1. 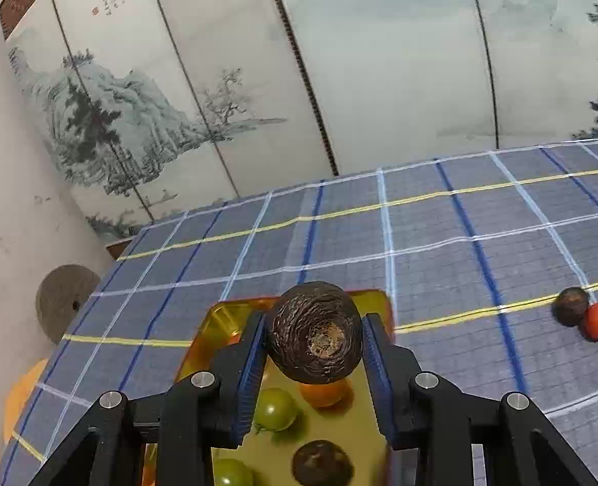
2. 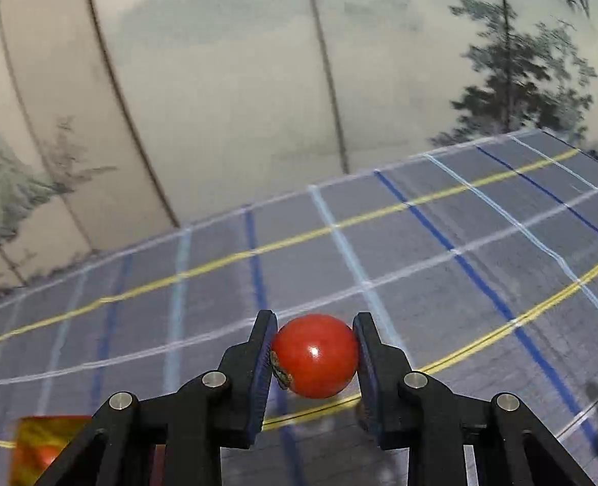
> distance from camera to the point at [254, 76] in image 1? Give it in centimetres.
82.9
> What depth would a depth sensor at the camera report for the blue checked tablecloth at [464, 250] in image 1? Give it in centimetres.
31.4
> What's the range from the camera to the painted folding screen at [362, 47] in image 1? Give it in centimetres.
66.6
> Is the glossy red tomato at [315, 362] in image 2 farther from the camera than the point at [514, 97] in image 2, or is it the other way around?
point at [514, 97] in image 2
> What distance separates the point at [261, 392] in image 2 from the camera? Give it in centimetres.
8.4
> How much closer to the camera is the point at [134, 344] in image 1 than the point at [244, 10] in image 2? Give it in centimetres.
18.4
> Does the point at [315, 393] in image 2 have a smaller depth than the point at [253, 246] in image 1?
yes
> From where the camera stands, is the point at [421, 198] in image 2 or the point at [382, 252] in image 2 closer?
point at [382, 252] in image 2
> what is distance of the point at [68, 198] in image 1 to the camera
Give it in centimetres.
143.5
